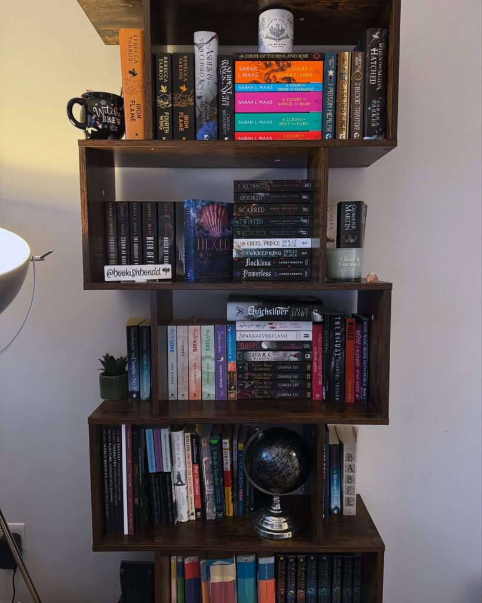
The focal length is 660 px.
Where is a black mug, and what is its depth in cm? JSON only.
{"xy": [99, 115], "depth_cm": 139.7}
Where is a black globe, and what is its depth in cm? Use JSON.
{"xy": [277, 460], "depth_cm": 148.0}
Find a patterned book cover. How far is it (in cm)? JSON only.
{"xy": [133, 81], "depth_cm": 139.5}
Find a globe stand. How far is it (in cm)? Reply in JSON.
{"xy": [274, 522], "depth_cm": 150.2}
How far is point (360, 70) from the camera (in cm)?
139.8
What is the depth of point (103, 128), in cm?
140.5
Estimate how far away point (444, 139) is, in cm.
165.2
